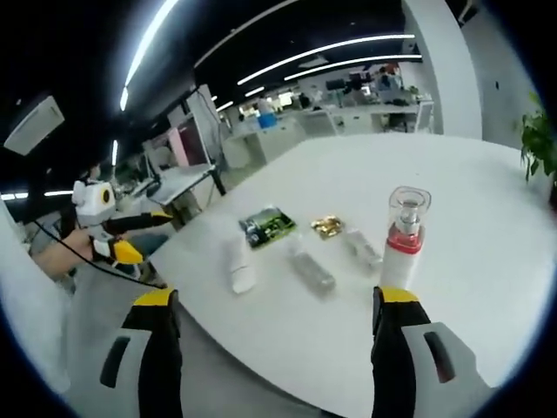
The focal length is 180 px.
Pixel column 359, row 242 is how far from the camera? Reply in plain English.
The camera is separated from pixel column 359, row 242 by 28 cm.
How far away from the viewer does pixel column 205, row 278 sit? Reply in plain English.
The depth of pixel column 205, row 278 is 37 cm.
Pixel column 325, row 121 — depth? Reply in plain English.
From where the picture was taken, pixel column 325, row 121 is about 183 cm away.
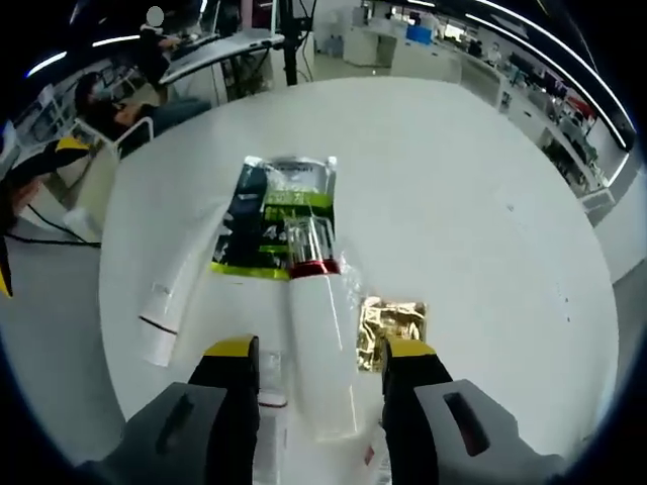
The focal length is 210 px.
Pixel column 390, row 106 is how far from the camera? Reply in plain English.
The camera is separated from pixel column 390, row 106 by 36 cm.
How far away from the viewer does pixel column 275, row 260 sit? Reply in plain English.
The depth of pixel column 275, row 260 is 19 cm.
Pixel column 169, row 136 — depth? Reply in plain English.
From where the picture was taken, pixel column 169, row 136 is about 32 cm away.
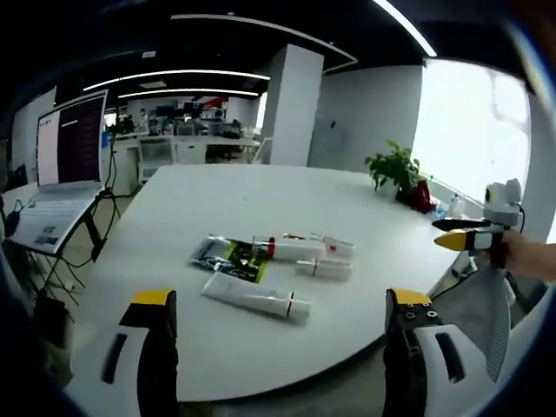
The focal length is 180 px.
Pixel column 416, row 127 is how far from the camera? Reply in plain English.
The camera is separated from pixel column 416, row 127 by 188 cm.
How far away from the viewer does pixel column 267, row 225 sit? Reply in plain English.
The depth of pixel column 267, row 225 is 53 cm.
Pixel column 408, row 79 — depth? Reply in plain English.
From where the picture was taken, pixel column 408, row 79 is about 175 cm away.
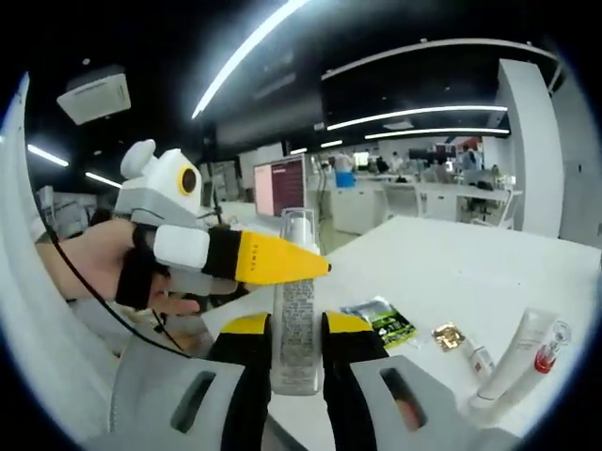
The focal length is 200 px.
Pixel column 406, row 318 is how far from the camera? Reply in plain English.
The camera is separated from pixel column 406, row 318 by 35 cm.
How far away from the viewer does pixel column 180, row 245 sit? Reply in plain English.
The depth of pixel column 180, row 245 is 9 cm.
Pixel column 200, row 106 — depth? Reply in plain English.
From where the picture was taken, pixel column 200, row 106 is about 252 cm away.
